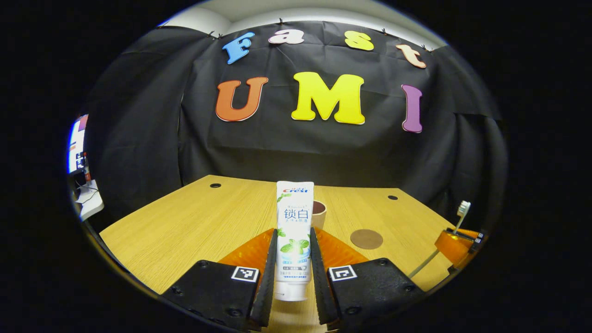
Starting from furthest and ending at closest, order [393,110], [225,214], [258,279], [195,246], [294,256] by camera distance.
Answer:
[393,110]
[225,214]
[195,246]
[294,256]
[258,279]

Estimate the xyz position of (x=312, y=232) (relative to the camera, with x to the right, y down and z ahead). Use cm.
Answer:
(1.8, 6.9, 13.1)

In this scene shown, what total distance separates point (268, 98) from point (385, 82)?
2.073 ft

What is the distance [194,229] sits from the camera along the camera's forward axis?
27.6 cm

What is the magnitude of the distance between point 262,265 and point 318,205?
24.7cm

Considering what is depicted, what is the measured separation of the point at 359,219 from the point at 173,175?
3.077ft

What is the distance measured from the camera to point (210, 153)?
0.687 meters

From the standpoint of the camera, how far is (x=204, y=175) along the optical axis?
72.4 centimetres

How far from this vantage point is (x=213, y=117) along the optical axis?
25.72 inches

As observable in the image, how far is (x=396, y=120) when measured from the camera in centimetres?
56.5

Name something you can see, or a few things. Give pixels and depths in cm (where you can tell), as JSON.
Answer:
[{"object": "wooden desk", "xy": [194, 226], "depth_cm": 28.6}, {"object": "round brown coaster", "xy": [366, 239], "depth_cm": 29.5}, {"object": "white toothpaste tube", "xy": [294, 217], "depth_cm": 12.8}, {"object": "beige cup", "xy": [319, 213]}, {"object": "toothbrush", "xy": [460, 212]}]

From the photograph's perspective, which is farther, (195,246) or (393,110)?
(393,110)

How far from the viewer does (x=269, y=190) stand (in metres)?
0.577

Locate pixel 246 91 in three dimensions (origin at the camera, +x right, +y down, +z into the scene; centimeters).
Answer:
(-24.1, -45.2, 62.4)

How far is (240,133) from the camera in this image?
0.666 m

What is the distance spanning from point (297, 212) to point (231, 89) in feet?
2.618

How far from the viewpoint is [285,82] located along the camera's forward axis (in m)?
0.603

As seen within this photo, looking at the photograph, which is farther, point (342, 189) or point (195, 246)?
point (342, 189)
